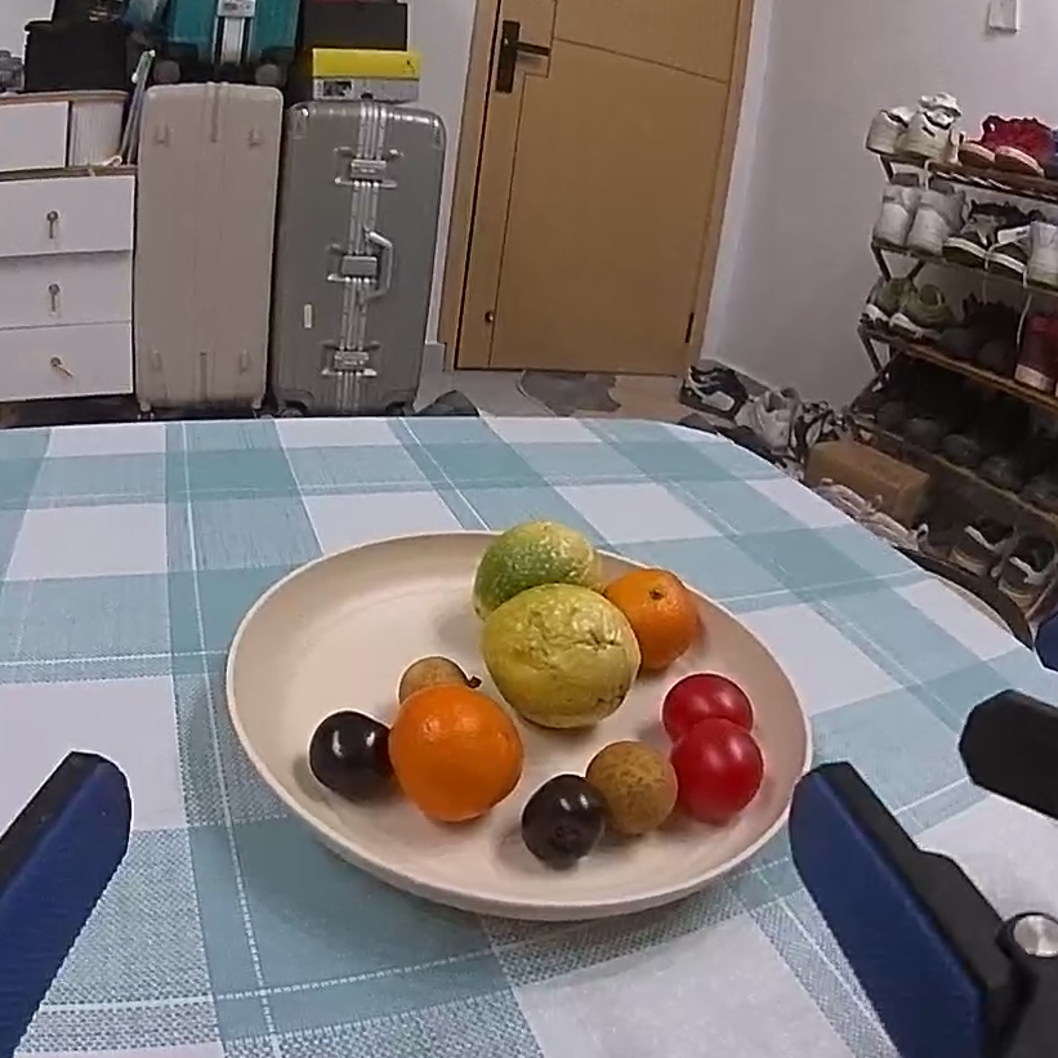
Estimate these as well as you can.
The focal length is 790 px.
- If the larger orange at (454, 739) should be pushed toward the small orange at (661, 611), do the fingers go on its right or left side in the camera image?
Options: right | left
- left
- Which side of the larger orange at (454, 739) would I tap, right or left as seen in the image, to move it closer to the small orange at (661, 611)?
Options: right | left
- left
